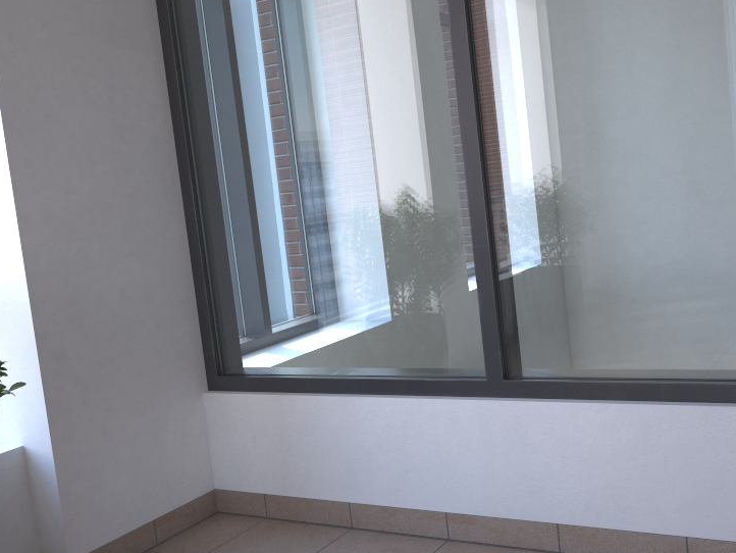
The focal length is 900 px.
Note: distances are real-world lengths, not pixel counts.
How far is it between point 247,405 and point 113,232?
2.76 ft

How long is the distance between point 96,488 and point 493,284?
1.56 meters

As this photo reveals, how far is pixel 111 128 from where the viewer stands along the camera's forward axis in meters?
3.30

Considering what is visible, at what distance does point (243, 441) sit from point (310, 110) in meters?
1.31

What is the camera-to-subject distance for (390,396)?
320cm

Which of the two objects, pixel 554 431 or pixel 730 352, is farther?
pixel 554 431

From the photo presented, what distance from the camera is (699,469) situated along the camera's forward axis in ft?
8.69

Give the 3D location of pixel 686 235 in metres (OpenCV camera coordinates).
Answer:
(0.92, -0.12, 2.64)

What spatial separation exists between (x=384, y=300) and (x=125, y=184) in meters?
1.06

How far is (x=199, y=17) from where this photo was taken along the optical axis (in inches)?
136

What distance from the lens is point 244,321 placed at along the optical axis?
3.55 metres

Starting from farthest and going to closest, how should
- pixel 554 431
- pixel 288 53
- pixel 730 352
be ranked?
pixel 288 53 → pixel 554 431 → pixel 730 352

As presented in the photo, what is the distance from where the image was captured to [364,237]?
321 cm

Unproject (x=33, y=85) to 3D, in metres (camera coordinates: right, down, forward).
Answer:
(-1.12, -0.64, 3.02)

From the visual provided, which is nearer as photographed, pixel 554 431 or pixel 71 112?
pixel 554 431

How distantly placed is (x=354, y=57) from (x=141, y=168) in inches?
36.5

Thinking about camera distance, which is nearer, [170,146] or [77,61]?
[77,61]

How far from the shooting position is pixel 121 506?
10.7 feet

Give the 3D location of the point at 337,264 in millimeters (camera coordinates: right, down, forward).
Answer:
(-110, -43, 3287)

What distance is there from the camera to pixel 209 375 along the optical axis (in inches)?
144

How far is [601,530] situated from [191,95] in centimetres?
218

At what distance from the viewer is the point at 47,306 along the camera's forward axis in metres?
3.02

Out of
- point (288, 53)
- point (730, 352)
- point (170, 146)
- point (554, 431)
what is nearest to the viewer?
point (730, 352)
